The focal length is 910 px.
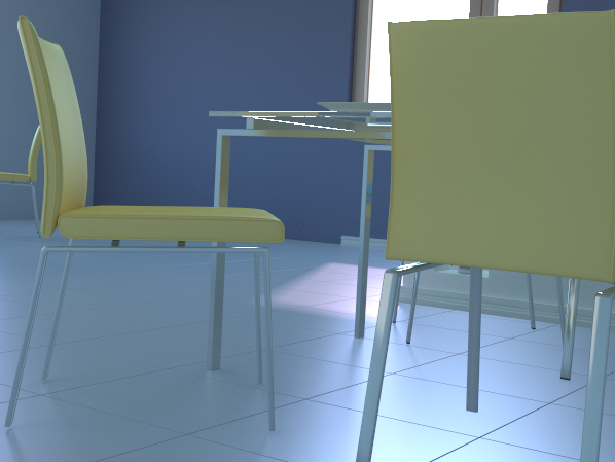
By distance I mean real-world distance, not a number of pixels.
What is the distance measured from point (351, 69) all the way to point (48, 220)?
15.8ft

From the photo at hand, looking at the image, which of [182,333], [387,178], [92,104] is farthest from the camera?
[92,104]

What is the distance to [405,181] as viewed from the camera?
1.43m

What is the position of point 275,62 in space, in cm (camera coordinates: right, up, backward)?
(-23, 121, -652)

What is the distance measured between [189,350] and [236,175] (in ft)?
14.7

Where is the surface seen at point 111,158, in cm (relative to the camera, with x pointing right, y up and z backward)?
(-161, 59, -752)

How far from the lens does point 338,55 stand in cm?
621

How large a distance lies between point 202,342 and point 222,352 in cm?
14

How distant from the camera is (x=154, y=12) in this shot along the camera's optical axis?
7.21 meters

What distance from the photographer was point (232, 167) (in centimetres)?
677

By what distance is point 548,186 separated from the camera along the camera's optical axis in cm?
129

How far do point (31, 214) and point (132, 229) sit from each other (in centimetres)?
590

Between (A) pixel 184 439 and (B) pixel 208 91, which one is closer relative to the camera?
(A) pixel 184 439

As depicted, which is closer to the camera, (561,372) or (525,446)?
(525,446)

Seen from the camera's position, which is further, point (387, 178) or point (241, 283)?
point (387, 178)

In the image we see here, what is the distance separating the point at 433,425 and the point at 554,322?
1.48 meters

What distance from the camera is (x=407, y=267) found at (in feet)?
4.92

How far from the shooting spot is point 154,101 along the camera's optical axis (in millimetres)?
7224

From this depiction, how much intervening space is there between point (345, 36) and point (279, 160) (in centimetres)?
99

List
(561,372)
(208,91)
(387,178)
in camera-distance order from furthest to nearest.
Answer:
(208,91)
(387,178)
(561,372)

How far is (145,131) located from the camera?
7.29m

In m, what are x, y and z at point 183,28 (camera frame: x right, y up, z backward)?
(-0.95, 1.56, -7.03)

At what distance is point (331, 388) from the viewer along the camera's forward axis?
78.0 inches
